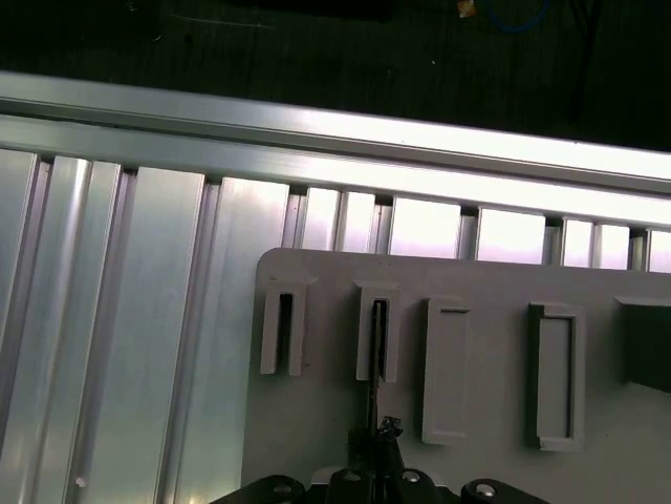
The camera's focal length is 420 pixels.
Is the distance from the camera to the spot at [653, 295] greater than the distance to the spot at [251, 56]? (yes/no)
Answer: No.
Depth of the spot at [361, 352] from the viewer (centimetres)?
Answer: ~16.4 centimetres.
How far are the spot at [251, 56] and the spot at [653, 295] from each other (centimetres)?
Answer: ~104.5 centimetres.
